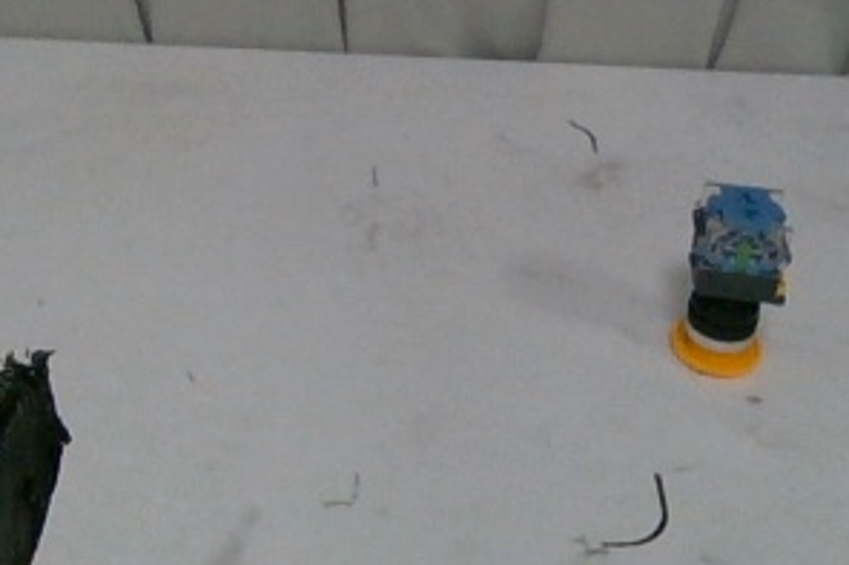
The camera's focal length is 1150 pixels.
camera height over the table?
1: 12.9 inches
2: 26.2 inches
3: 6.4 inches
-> 1: 12.9 inches
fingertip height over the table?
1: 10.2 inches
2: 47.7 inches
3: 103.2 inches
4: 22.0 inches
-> 1: 10.2 inches
